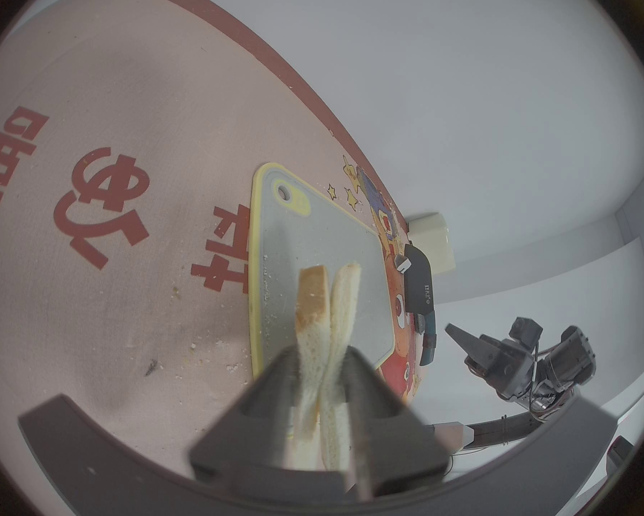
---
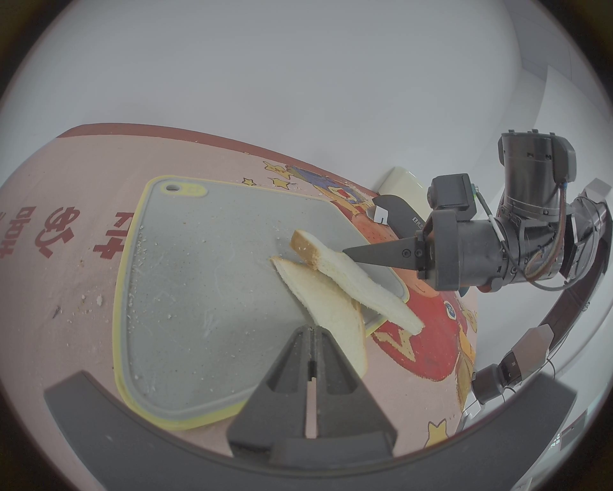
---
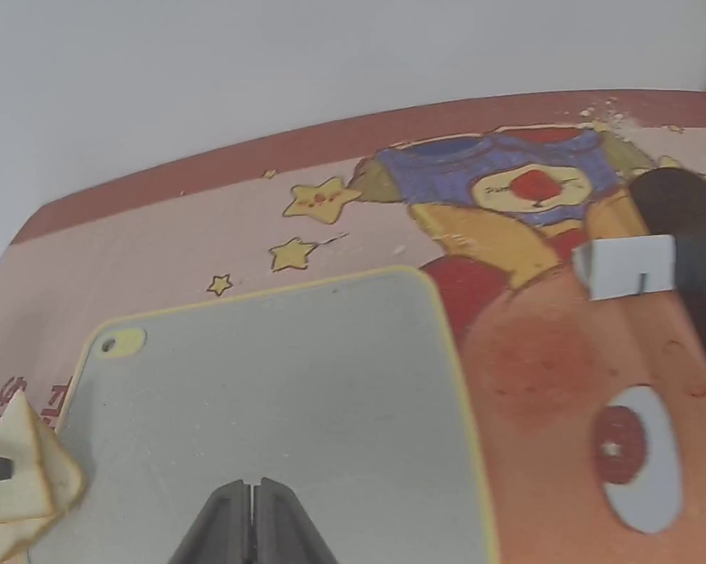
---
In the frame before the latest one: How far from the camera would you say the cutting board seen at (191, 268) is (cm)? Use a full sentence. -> The depth at the cutting board seen at (191, 268) is 8.9 cm.
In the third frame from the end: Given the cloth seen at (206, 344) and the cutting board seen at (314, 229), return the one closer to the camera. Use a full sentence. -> Between the cloth seen at (206, 344) and the cutting board seen at (314, 229), the one more in the foreground is the cloth.
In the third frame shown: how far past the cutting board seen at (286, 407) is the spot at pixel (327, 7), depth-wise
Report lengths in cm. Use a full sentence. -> With the cutting board seen at (286, 407) set to zero depth, the spot at pixel (327, 7) sits at 14.0 cm.
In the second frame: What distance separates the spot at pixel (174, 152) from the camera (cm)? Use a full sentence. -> The depth at the spot at pixel (174, 152) is 18.6 cm.
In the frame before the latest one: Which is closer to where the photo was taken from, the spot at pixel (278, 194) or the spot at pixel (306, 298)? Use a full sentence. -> Depth-wise, of the spot at pixel (278, 194) and the spot at pixel (306, 298), the nearer is the spot at pixel (306, 298).
